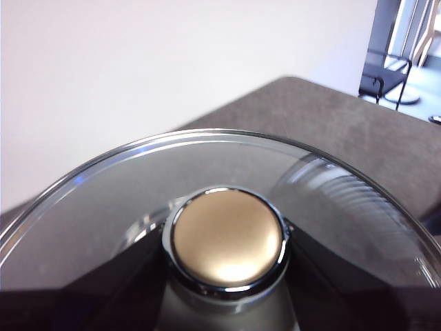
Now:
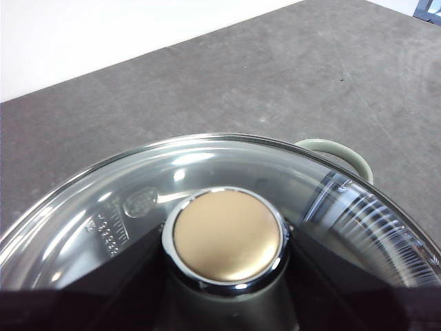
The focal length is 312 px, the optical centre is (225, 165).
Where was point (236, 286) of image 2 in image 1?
moved
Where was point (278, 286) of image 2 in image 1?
on the gripper
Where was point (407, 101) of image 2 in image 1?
hidden
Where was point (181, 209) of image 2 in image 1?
moved
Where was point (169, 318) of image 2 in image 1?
moved
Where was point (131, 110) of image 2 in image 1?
[149, 182]
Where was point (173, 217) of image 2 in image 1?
moved
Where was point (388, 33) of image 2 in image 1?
[322, 107]
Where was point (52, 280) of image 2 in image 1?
hidden
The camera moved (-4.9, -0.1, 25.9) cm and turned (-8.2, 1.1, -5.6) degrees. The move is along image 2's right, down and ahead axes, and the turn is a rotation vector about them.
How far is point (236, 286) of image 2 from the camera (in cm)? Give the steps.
Match in image 1: it moved, so can't triangulate
Depth by eye ≈ 9.5 cm
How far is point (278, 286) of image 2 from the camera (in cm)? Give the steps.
Match in image 1: it moves with the camera, so can't triangulate
Depth by eye ≈ 10.6 cm
